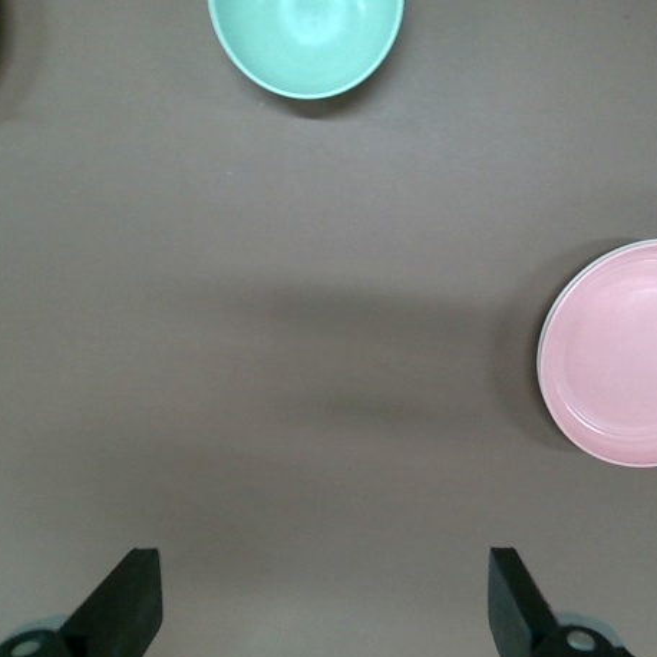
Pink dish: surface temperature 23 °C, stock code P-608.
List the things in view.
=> A turquoise bowl, a pink plate and two black gripper fingers
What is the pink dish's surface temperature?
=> 23 °C
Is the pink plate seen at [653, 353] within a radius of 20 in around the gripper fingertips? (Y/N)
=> Y
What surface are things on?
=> They are on a plain, smooth grey-brown surface.
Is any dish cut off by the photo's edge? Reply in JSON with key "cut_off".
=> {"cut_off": true}
